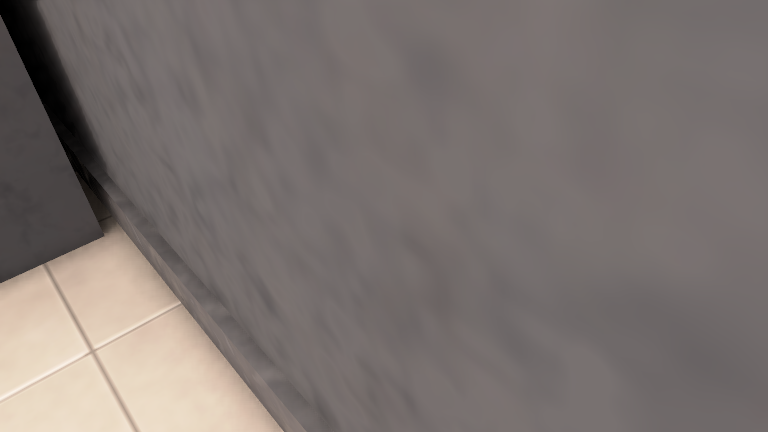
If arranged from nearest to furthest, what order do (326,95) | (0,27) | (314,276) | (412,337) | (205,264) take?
1. (326,95)
2. (412,337)
3. (314,276)
4. (205,264)
5. (0,27)

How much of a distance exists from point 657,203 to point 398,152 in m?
0.122

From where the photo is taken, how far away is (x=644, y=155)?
166 mm

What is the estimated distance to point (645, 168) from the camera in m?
0.168

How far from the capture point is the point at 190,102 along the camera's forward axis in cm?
47.1

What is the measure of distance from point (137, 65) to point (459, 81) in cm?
43.0

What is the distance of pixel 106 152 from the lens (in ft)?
2.994

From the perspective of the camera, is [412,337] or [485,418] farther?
[412,337]

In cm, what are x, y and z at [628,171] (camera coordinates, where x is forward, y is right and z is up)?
(17.3, 7.2, 1.3)

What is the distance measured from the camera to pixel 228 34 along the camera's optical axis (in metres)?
0.354

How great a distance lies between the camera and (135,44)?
521mm

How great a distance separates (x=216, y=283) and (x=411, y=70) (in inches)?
20.92

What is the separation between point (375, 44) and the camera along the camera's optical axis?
243mm

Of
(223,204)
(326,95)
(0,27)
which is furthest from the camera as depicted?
(0,27)

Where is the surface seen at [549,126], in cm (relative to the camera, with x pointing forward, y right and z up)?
(18.9, 5.3, 2.9)

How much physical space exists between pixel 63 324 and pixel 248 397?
0.325 meters

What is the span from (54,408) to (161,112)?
16.60 inches

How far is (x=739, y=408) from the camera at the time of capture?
179 mm

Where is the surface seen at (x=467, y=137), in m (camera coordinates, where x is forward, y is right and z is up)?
(0.223, 0.032, 0.030)

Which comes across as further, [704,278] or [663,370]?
[663,370]

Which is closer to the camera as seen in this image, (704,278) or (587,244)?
(704,278)

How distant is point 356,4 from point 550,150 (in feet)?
0.341

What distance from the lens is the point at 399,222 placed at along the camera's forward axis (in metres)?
0.292
